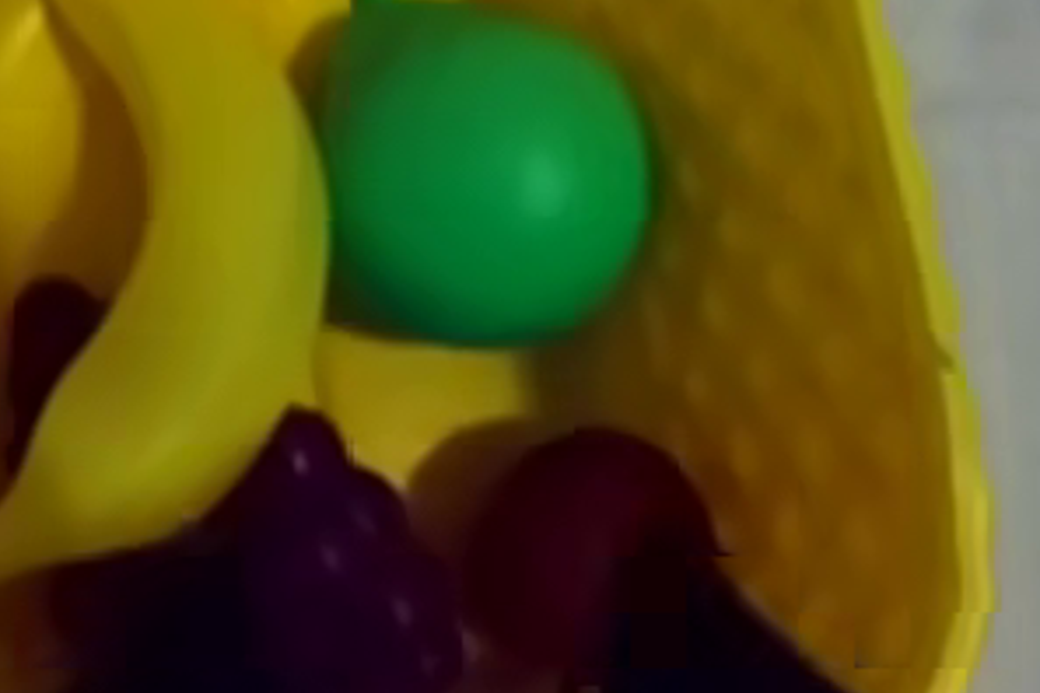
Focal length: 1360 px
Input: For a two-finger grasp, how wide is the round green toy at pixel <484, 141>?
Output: around 6.8 centimetres
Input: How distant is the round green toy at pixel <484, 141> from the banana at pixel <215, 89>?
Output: around 5.3 centimetres
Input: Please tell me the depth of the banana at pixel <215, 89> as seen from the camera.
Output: around 26.3 centimetres
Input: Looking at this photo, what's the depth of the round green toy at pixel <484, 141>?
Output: around 25.7 centimetres
